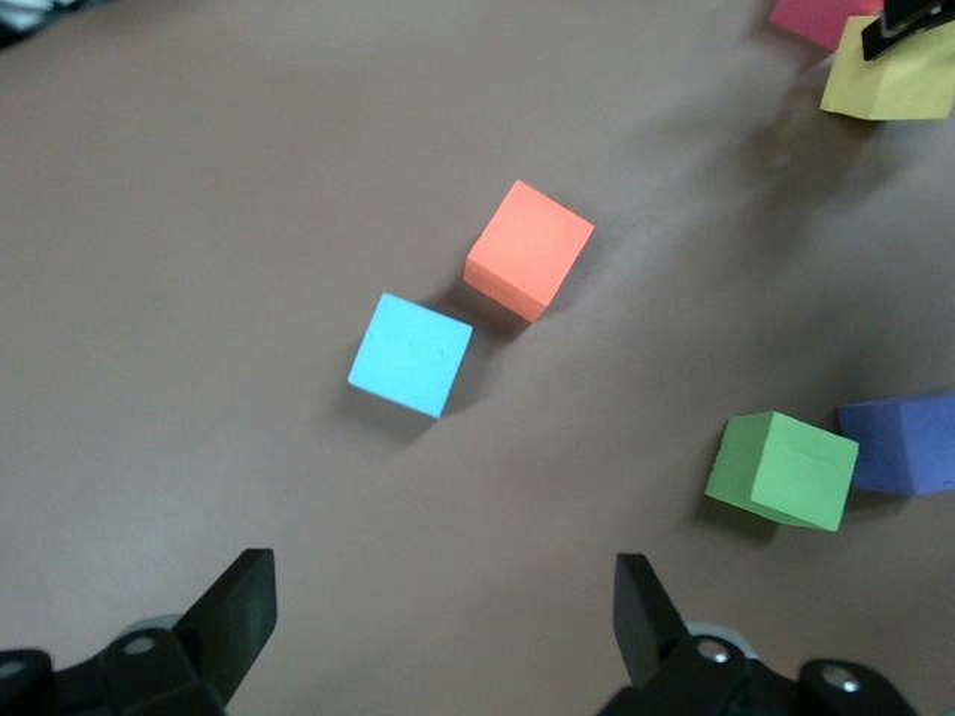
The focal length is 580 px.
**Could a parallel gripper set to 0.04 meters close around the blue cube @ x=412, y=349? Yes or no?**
No.

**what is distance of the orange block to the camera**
Its depth is about 0.369 meters.

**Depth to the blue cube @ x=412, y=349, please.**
The depth is 0.354 meters.

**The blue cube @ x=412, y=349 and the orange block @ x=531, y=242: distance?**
That's roughly 0.102 meters.

